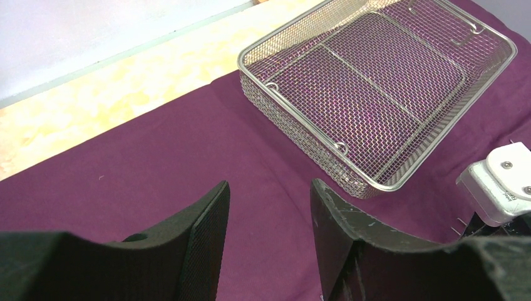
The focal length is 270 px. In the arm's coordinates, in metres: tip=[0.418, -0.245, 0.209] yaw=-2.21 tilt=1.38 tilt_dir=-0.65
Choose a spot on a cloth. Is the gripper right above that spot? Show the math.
Cloth: at (113, 185)
Spot straight below the gripper: (260, 245)
Error right in the image ≈ -0.181 m
Error up in the image ≈ 0.065 m
Image right, in the arm's axes = (cos(yaw), sin(yaw)) = (cos(-2.21), sin(-2.21)) = (-0.597, -0.803)
Image up, in the arm's axes = (-sin(yaw), cos(yaw)) = (0.803, -0.597)
Move = error right × image right + error up × image up = -0.181 × (-0.597, -0.803) + 0.065 × (0.803, -0.597) = (0.160, 0.107) m
New position = tip + move = (0.418, -0.245) + (0.160, 0.107) = (0.578, -0.138) m
Length of the move = √(0.160² + 0.107²) = 0.192 m
Lined up (within 0.02 m)? 0.192 ≥ 0.02, so no
